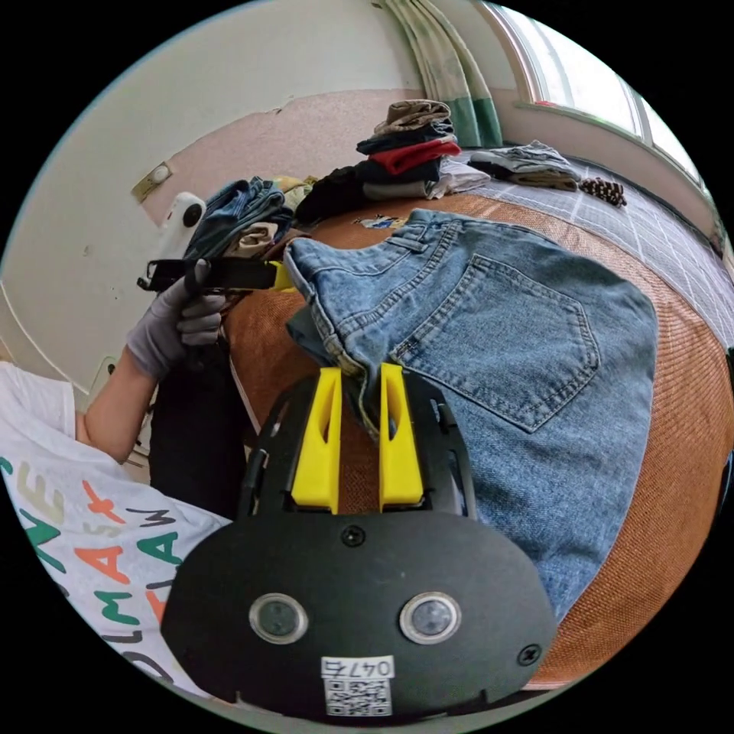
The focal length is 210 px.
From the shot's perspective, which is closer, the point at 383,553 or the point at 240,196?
the point at 383,553

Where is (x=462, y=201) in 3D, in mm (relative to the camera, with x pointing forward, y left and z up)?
(499, -281, 520)

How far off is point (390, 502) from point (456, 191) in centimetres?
85.1

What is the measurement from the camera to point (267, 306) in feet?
1.464

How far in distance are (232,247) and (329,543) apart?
707mm

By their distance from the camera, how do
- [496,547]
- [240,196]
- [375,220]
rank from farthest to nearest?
[375,220], [240,196], [496,547]

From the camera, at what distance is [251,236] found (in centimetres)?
46.8

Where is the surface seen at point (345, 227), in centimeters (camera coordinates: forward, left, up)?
(58.8, 7.7, 45.4)

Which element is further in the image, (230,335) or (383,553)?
(230,335)

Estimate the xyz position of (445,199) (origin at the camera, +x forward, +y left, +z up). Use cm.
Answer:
(52.9, -23.8, 54.4)

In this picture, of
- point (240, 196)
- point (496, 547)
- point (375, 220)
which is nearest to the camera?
point (496, 547)

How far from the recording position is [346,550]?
42 millimetres

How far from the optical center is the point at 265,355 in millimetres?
378

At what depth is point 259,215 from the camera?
1.504 feet

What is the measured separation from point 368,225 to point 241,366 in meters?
0.518

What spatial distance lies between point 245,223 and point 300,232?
17.7cm

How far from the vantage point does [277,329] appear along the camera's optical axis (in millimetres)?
393

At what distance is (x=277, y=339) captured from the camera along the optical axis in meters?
0.382

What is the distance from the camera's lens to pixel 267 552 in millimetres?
40

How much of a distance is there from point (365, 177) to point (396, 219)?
26.6cm

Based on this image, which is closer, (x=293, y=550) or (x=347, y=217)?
(x=293, y=550)

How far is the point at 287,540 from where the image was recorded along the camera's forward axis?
43 mm

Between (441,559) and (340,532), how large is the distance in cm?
2.6
